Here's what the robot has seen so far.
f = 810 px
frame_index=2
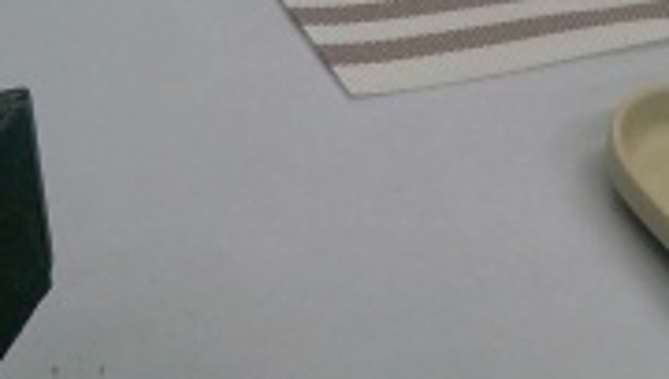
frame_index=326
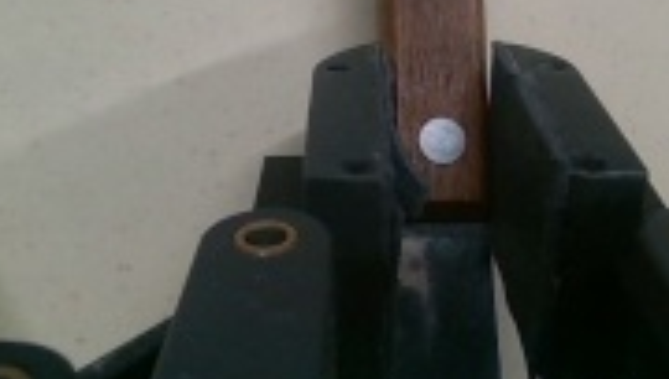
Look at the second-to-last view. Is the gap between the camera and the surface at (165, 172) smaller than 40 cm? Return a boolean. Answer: true
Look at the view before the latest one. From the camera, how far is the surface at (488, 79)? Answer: 24.5 cm
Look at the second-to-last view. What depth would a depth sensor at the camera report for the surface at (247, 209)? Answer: 19.4 cm
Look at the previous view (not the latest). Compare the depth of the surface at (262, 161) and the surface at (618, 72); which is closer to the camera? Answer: the surface at (262, 161)
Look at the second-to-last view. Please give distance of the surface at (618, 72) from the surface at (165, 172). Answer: 14.9 cm
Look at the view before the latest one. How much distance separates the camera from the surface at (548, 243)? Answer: 19.7 cm
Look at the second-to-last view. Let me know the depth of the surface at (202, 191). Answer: 19.7 cm
